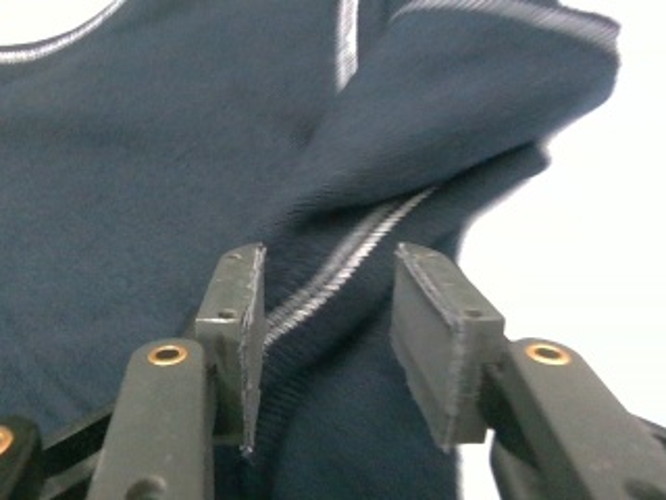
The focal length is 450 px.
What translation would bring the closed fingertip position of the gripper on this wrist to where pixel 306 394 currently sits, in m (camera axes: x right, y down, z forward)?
(-0.005, 0.033, 0.011)

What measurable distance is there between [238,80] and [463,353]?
0.623 feet

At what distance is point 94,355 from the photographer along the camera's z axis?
5.96 inches

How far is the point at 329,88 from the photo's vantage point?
211mm

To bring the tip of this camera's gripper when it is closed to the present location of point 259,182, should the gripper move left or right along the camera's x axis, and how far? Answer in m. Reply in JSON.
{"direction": "left", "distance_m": 0.029}

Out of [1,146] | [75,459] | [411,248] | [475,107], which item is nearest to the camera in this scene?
[75,459]

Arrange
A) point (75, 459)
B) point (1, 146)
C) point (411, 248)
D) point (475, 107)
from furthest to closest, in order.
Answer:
point (1, 146)
point (475, 107)
point (411, 248)
point (75, 459)

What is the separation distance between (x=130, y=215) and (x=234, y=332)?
0.440 feet

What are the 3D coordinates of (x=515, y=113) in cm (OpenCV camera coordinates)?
(6.2, -4.7, 16.1)

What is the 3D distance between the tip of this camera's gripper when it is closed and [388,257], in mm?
38

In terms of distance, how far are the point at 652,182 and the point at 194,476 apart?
182 mm

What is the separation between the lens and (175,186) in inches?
7.45

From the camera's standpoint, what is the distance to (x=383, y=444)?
0.109 m

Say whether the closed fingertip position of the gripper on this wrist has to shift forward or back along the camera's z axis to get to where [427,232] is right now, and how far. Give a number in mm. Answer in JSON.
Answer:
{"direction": "forward", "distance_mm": 44}

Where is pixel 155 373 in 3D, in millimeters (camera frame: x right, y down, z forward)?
(-25, 18, 63)

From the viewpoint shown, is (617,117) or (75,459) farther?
(617,117)

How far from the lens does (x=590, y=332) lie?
0.471 feet

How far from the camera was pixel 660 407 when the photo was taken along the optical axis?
0.132m

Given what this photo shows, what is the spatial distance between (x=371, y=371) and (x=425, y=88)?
0.103 meters

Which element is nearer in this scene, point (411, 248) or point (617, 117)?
point (411, 248)

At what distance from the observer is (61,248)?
0.178 meters

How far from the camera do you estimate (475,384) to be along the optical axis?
0.076 m

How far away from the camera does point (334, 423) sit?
0.115 m

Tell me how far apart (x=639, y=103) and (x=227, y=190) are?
167mm

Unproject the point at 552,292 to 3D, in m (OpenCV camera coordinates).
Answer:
(0.070, 0.014, 0.151)

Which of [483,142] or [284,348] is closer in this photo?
[284,348]
